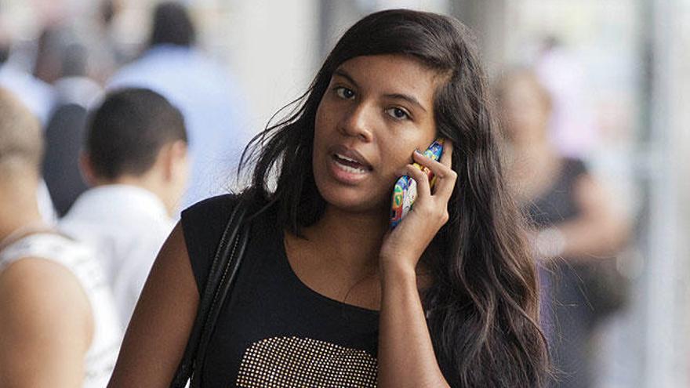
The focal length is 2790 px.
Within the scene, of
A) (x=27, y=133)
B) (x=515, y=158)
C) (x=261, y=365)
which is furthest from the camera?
(x=515, y=158)

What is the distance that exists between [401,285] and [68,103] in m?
9.20

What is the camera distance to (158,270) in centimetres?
562

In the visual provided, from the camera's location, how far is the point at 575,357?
34.7ft

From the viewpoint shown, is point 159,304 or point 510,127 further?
point 510,127

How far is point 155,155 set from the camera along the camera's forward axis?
9125 mm

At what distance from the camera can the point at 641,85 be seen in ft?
52.7

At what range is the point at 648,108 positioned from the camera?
15977 millimetres

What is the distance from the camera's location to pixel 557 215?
12367 mm

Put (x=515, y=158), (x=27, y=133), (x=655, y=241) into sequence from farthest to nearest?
(x=655, y=241) → (x=515, y=158) → (x=27, y=133)

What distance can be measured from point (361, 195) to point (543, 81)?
857 cm

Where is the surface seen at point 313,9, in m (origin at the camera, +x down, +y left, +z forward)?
(-1.31, 0.23, 19.84)

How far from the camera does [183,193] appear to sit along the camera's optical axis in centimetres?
967

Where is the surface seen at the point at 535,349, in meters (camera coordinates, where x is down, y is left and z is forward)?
(0.33, -0.40, 5.87)

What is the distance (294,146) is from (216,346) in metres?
0.67

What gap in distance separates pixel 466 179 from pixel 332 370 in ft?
2.19

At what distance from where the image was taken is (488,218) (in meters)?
5.98

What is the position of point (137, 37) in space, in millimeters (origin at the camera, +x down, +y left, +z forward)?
(-1264, 1671, 22469)

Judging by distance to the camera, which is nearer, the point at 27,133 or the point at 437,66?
the point at 437,66

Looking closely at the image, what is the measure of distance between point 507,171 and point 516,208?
9 cm

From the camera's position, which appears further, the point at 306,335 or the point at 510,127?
the point at 510,127

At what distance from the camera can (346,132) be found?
548cm

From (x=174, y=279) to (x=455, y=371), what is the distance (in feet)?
1.98
